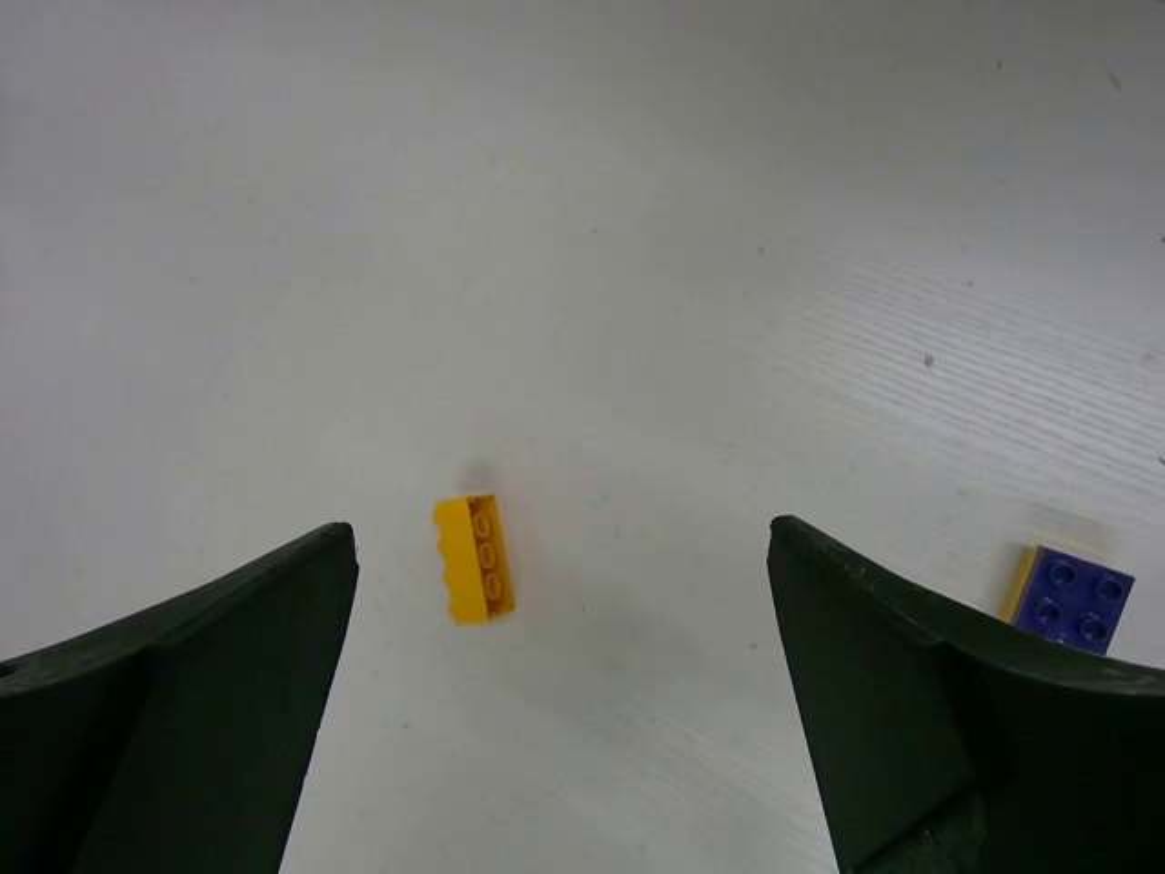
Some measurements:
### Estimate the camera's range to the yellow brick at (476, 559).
Approximately 35.9 cm.

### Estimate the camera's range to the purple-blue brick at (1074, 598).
Approximately 27.3 cm.

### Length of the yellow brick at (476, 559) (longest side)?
Approximately 6.3 cm.

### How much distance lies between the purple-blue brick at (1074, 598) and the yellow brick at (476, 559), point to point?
Approximately 25.8 cm.

